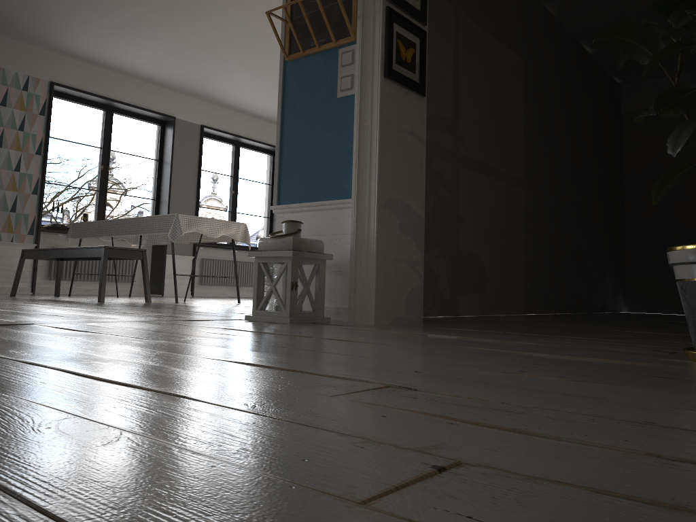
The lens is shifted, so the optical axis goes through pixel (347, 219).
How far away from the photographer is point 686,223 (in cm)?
735

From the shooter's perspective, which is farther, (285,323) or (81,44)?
(81,44)

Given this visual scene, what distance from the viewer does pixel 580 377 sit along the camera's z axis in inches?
45.4

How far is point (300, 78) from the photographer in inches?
128

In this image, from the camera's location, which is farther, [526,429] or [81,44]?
[81,44]

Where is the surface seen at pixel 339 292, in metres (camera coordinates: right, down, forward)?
(-0.04, 0.35, 2.91)

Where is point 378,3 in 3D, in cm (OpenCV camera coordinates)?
(15, -106, 293)

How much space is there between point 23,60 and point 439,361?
7.53m

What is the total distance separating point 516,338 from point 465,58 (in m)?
2.87

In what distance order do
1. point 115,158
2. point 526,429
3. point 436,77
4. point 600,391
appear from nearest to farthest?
point 526,429 → point 600,391 → point 436,77 → point 115,158

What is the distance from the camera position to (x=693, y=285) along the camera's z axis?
151cm

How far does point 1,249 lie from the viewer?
6.95 metres

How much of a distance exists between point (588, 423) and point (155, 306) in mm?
3920

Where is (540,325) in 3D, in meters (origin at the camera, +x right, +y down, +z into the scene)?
(1.03, 0.57, 3.22)

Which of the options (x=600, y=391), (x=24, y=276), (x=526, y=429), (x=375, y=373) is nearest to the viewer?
(x=526, y=429)

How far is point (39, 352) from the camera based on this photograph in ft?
4.14

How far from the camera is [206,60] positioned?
7.63 meters

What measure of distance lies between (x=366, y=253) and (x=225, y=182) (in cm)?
4764

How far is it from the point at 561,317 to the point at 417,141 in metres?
2.40

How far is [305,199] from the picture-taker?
3129mm

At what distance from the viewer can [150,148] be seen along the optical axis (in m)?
43.9

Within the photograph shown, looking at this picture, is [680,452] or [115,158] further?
[115,158]

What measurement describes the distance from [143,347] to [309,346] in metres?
0.42
